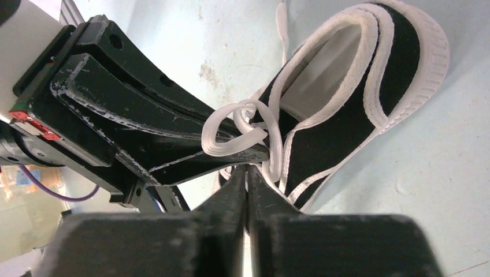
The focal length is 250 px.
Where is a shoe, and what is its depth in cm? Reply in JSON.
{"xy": [364, 71], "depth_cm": 11.4}
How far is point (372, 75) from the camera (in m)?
0.115
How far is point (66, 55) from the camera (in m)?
0.113
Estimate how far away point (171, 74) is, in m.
0.339
